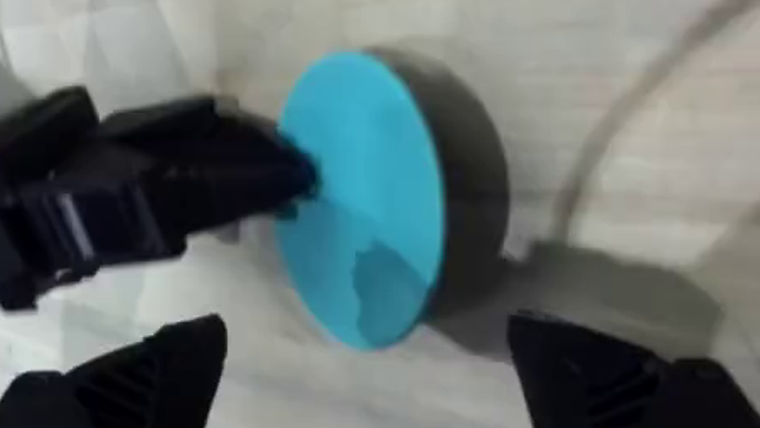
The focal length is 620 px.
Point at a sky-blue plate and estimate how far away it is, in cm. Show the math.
Location: (361, 241)
Edges: (361, 53), (361, 347)
Span in pixels = 347 - 53 = 294 px
True span: about 11.4 cm
Depth = focal length * true span / span in pixels = 620 * 11.4 / 294 = 24.0 cm
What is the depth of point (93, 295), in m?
0.43
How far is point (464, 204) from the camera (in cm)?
23.9
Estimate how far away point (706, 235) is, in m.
0.19
